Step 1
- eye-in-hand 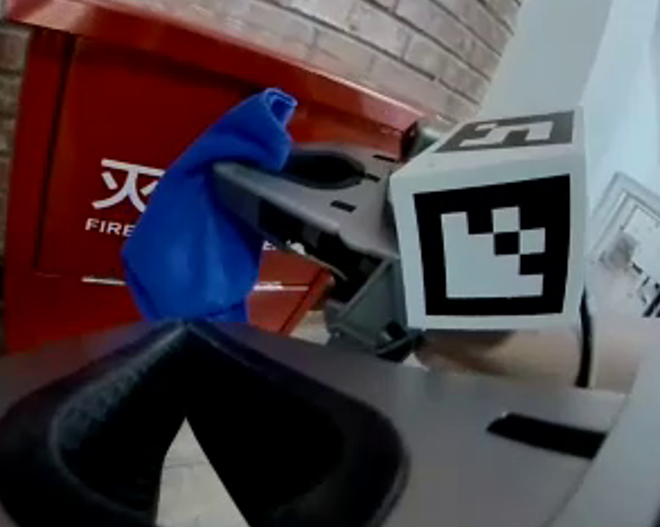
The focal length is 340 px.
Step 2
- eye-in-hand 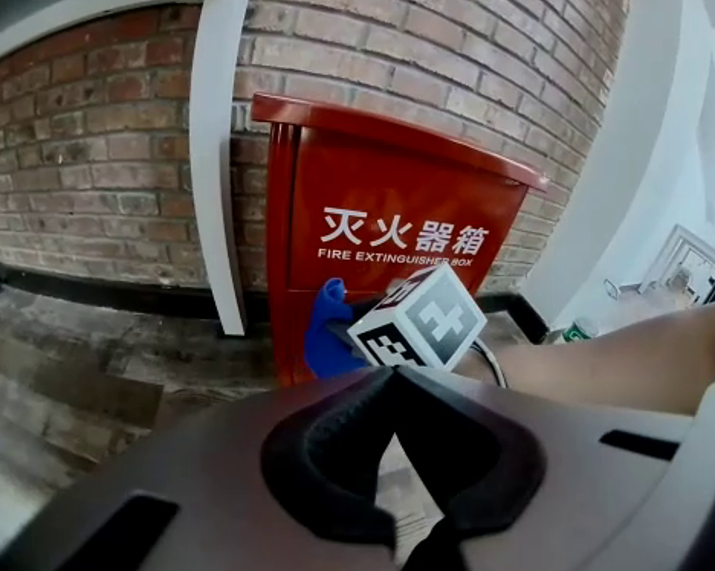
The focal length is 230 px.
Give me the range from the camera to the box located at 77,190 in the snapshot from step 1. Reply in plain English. The depth is 18.0 centimetres.
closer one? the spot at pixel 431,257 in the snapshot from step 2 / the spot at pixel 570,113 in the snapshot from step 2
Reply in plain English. The spot at pixel 431,257 in the snapshot from step 2, by the look of it.
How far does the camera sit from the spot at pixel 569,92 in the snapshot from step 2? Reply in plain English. 31.3 centimetres.
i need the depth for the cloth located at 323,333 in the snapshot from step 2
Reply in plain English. Around 32.2 centimetres.
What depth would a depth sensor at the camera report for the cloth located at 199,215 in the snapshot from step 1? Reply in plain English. Maybe 20.4 centimetres.
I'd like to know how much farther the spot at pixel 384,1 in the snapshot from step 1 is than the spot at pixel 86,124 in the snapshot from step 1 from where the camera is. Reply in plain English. Something like 29.6 centimetres.
